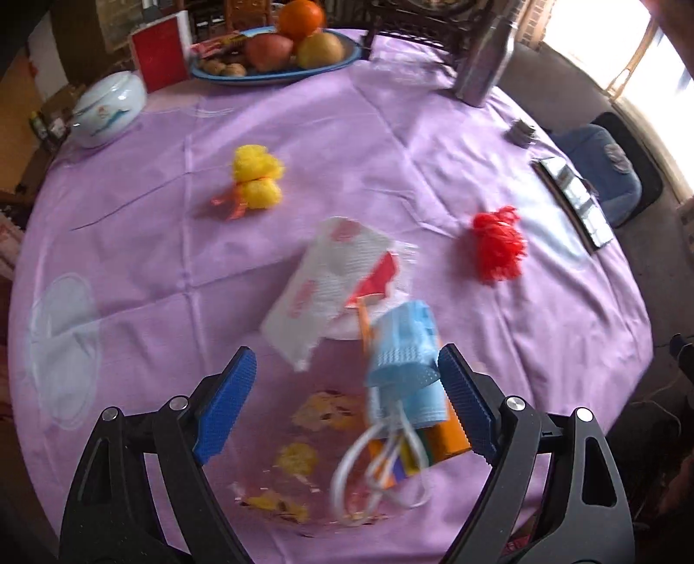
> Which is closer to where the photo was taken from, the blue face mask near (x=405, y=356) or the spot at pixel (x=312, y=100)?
The blue face mask near (x=405, y=356)
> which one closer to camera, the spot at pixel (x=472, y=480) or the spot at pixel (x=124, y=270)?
The spot at pixel (x=472, y=480)
